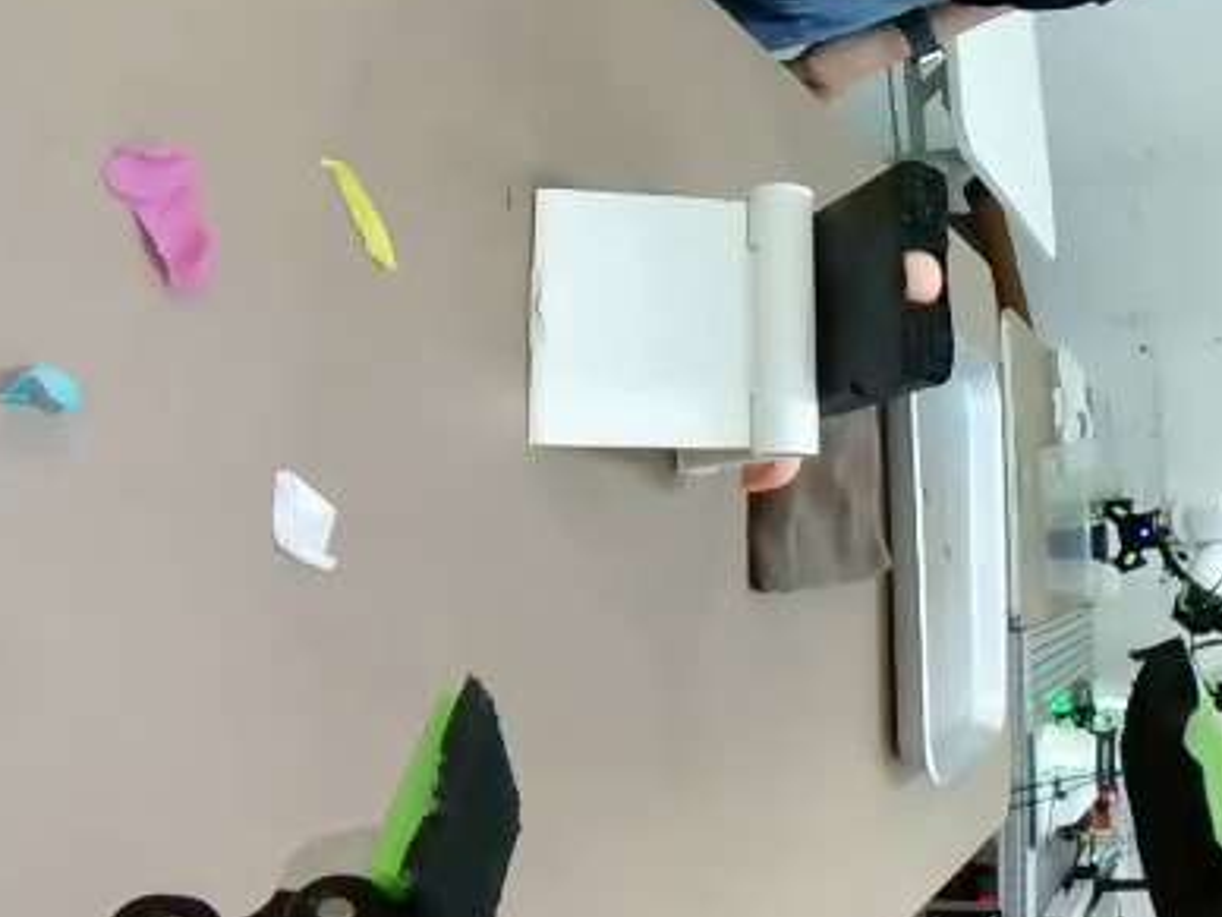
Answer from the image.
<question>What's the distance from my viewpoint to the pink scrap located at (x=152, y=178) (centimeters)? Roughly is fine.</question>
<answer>It's 28 centimeters away.</answer>
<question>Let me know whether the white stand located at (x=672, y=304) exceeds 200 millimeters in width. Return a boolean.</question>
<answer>False</answer>
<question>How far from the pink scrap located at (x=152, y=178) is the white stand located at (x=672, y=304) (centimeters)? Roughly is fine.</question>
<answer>Roughly 21 centimeters in a straight line.</answer>
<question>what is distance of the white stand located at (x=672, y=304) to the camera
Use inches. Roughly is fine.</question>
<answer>17 inches from the camera.</answer>
